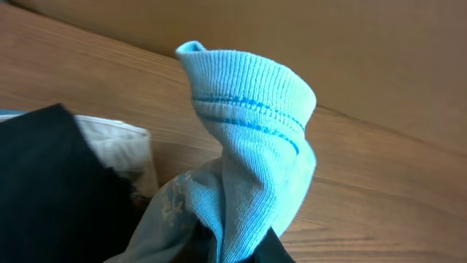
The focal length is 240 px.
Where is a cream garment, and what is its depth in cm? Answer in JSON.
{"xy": [119, 141], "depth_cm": 30.1}
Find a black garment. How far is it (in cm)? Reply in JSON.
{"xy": [68, 218], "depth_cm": 25.5}
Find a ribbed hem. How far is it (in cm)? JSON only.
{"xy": [232, 76], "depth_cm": 8.4}
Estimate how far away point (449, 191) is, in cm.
57.6
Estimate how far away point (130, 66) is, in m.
0.441
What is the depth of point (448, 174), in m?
0.595
